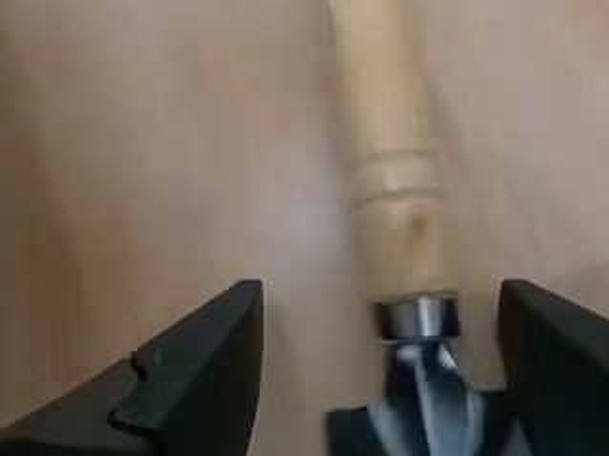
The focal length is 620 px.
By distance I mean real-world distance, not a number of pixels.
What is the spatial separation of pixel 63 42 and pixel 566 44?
108mm

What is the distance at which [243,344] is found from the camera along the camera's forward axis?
9.1 cm

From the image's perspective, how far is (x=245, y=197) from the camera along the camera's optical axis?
0.400 ft

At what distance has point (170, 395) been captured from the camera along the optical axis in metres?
0.07

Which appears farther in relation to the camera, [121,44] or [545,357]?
[121,44]

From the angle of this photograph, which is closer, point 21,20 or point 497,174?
point 497,174

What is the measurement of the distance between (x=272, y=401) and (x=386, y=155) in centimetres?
4.8

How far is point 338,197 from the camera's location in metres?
0.12

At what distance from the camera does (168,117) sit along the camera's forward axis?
0.424ft

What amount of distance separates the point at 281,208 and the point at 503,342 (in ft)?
0.15

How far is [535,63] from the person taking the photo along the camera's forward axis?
0.12 meters

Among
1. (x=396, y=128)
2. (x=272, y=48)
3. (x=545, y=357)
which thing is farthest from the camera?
(x=272, y=48)

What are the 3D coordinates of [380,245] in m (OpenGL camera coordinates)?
(0.013, -0.003, -0.105)

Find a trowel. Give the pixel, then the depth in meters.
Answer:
[382, 149], 0.108 meters

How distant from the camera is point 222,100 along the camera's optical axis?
0.13 metres

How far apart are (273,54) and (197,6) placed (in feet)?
0.07

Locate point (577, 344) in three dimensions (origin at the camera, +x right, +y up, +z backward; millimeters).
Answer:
(35, -15, -78)

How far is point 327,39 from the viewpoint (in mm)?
128
